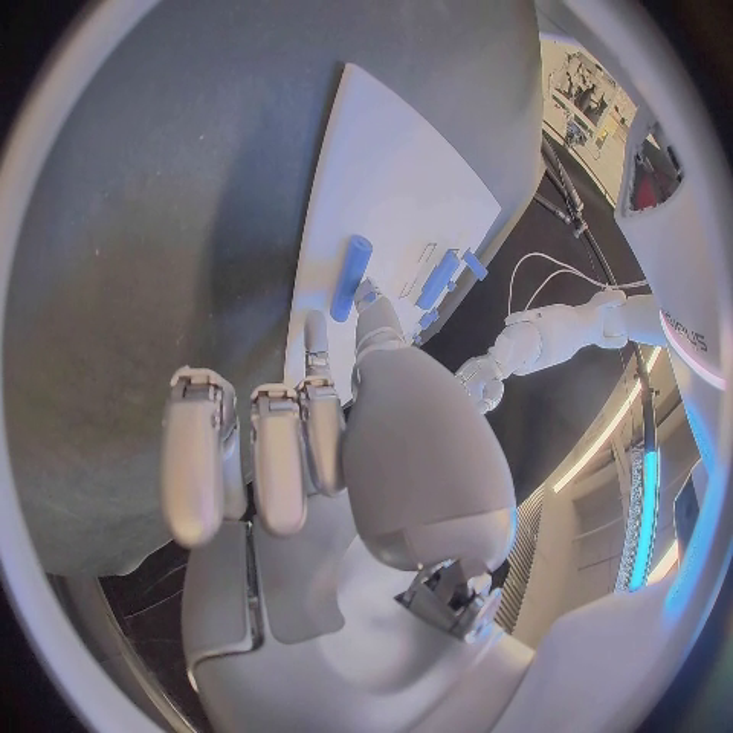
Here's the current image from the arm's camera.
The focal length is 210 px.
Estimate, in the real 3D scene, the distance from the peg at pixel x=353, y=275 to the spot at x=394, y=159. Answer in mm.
59 millimeters.
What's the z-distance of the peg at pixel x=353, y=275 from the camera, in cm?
11.7 centimeters.
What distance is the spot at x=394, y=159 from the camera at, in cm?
8.9 centimeters.
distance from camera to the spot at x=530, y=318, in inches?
14.6 inches.
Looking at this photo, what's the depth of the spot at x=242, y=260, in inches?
3.0 inches.
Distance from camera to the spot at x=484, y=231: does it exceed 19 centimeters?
Yes.
